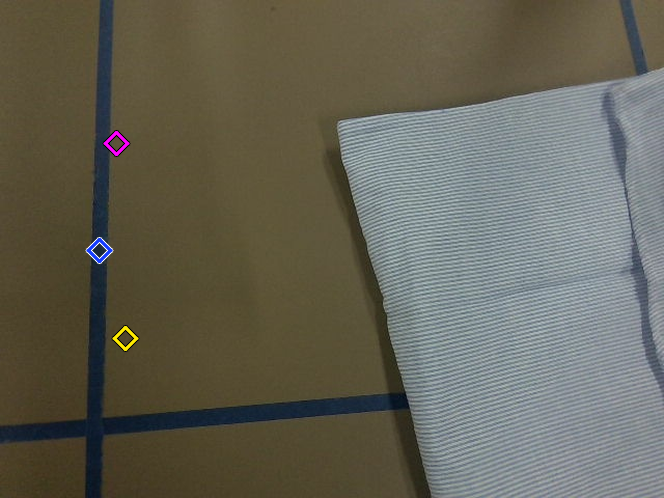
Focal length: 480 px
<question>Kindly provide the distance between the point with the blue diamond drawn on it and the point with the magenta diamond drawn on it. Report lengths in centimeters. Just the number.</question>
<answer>7.3</answer>
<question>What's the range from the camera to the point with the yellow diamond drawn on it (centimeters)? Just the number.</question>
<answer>29.3</answer>
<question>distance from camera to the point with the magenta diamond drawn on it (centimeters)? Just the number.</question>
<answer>31.9</answer>
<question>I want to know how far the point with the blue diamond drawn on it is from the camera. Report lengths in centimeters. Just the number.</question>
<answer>30.3</answer>
